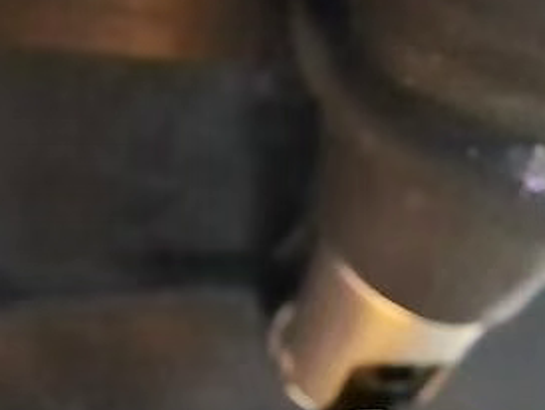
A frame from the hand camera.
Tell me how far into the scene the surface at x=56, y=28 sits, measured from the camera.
Approximately 8.3cm.
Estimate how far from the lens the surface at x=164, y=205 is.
Approximately 9.1cm.
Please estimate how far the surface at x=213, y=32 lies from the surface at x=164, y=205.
Approximately 2.6cm.
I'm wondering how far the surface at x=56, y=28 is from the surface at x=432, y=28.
Approximately 5.3cm.
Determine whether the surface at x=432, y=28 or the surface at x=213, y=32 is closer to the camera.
The surface at x=432, y=28.
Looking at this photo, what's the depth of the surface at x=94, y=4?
Approximately 8.1cm.
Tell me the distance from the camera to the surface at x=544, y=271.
Approximately 6.4cm.
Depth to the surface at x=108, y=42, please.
Approximately 8.4cm.
